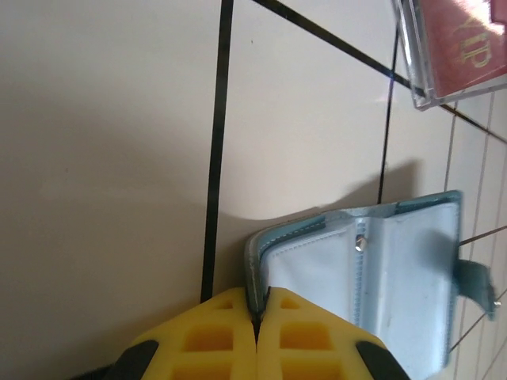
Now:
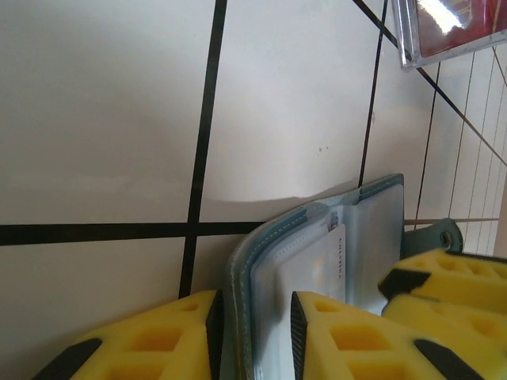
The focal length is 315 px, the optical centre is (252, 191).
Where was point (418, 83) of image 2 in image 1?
[435, 116]
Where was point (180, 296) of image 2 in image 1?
on the gripper
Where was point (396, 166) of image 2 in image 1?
hidden
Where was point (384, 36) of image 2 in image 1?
[395, 82]
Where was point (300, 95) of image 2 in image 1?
[307, 175]
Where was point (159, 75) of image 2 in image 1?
[160, 210]
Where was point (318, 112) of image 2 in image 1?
[327, 186]
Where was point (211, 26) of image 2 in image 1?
[209, 143]
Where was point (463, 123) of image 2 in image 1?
[488, 137]
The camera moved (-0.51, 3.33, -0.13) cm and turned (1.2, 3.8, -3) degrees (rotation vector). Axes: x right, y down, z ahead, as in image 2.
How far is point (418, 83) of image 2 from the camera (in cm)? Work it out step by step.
Match in image 1: (435, 116)
Lens distortion: small
With the camera's turn undone = (435, 116) rotated by (-1.2, -3.8, 3) degrees = (411, 134)
Disparity in y = 134 - 83 = 51 px
Pixels from centre = 134 - 191 = -57 px
Depth = (focal length · move down - pixels from centre · move ahead) / disparity = (315 · 3.33 - (-57) · (-0.13)) / 51 = (1048.95 - 7.41) / 51 = 1041.54 / 51 = 20.4 cm
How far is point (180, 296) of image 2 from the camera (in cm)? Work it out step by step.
Match in image 1: it moves with the camera, so can't triangulate
Depth ≈ 8.9 cm
